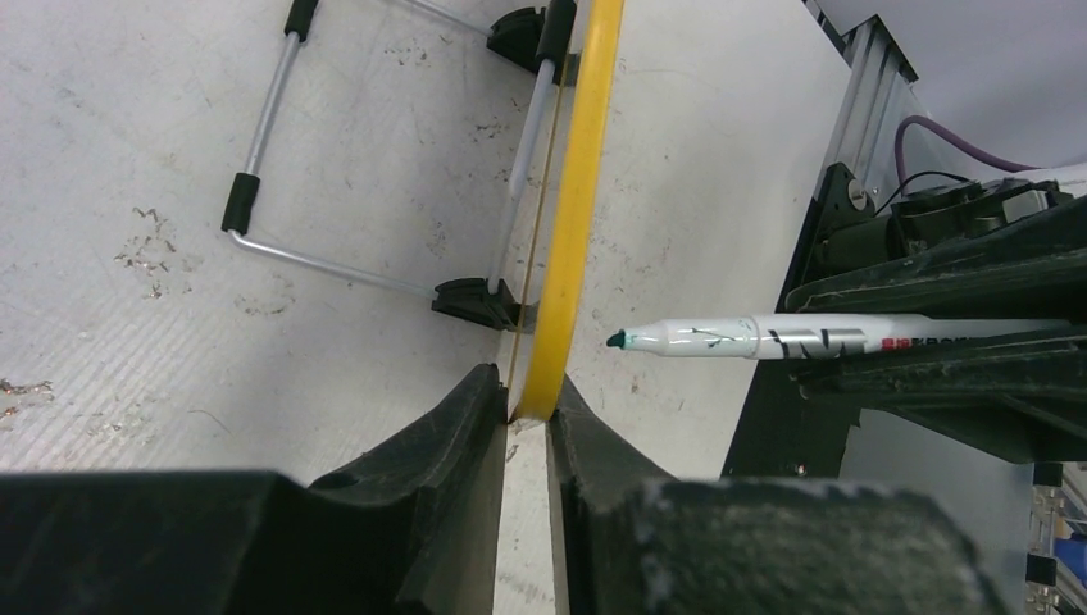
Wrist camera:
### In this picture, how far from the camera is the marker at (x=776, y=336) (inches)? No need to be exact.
5 in.

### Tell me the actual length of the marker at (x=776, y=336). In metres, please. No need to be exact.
0.08 m.

